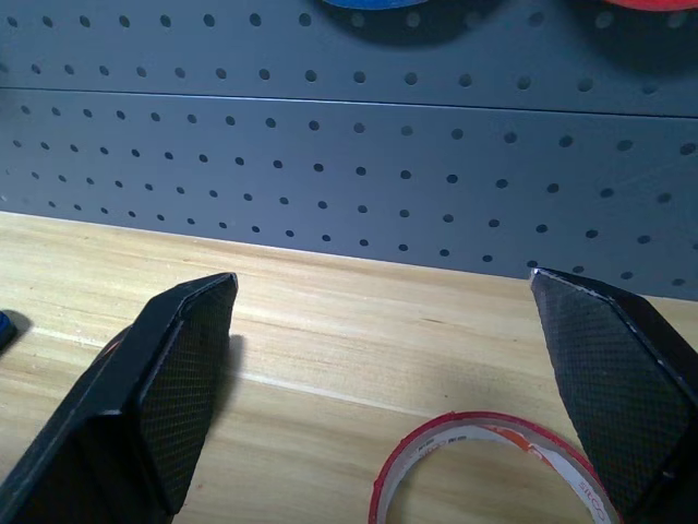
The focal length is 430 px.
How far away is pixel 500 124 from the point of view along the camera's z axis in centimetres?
21.0

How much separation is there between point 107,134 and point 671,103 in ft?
1.024

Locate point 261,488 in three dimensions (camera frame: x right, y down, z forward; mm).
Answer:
(-34, 93, 176)

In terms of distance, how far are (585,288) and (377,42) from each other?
164 millimetres

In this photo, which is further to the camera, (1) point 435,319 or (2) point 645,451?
(1) point 435,319

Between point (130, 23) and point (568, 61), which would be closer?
point (568, 61)

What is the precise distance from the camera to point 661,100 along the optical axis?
7.30 inches

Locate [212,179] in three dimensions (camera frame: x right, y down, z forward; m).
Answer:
(-0.085, -0.054, 0.280)

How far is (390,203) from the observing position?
25.5 centimetres

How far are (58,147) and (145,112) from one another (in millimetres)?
88

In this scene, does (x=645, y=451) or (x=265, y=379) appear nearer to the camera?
(x=645, y=451)

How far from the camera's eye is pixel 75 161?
11.86 inches

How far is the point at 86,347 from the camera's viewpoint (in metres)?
0.237

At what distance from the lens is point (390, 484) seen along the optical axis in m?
0.161

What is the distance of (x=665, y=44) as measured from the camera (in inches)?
6.77

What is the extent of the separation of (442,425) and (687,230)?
6.56 inches

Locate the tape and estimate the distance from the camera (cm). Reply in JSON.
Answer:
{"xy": [490, 468], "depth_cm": 17.2}

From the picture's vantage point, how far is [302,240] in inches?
11.48
